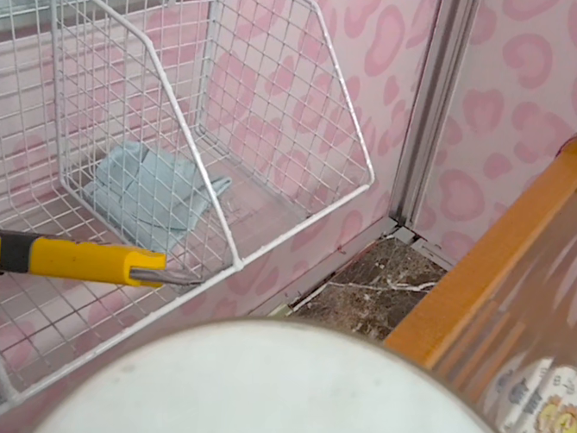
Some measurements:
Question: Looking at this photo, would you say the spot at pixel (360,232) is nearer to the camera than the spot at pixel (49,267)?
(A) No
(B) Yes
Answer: (A) No

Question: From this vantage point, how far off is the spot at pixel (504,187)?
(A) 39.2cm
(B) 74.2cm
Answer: (B) 74.2cm

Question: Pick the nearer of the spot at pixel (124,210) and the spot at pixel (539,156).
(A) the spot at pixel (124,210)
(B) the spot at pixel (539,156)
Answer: (A) the spot at pixel (124,210)

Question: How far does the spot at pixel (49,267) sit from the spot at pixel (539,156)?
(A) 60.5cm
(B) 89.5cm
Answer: (A) 60.5cm

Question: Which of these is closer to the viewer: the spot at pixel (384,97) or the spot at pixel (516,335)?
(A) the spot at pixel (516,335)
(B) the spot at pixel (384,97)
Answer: (A) the spot at pixel (516,335)

